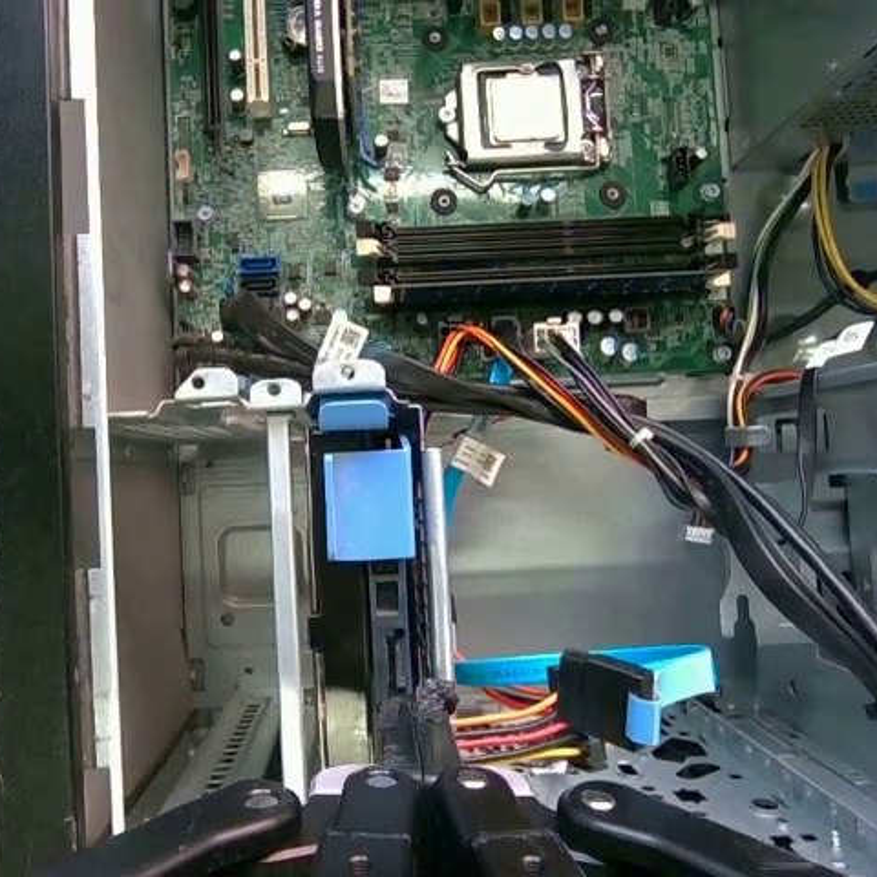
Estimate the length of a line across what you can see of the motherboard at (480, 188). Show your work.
True span ≈ 24.5 cm
Edges: (170, 188), (722, 188)
Apparent span = 722 - 170 = 552 px
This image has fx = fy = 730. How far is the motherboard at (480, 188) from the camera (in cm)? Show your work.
Depth = focal length * true span / apparent span = 730 * 24.5 / 552 = 32.4 cm
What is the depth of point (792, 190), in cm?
31.1
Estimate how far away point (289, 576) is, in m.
0.18
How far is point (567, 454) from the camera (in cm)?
33.3
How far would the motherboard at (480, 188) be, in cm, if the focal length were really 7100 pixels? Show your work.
Depth = focal length * true span / apparent span = 7100 * 24.5 / 552 = 315.1 cm
